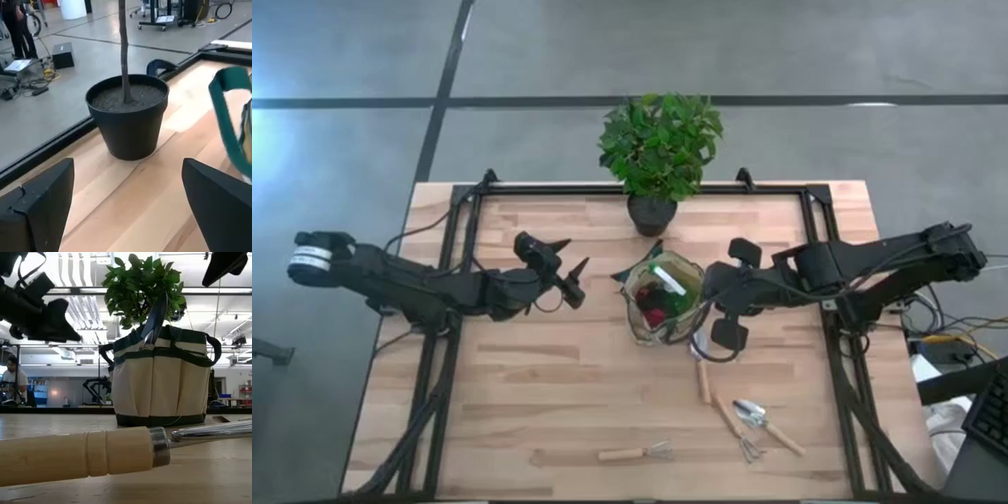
Would a 0.1 m advance of the TCP along its approach vector fall short of the plant pot at <127, 116>? Write 1 for yes and 0 for no.
Answer:
1
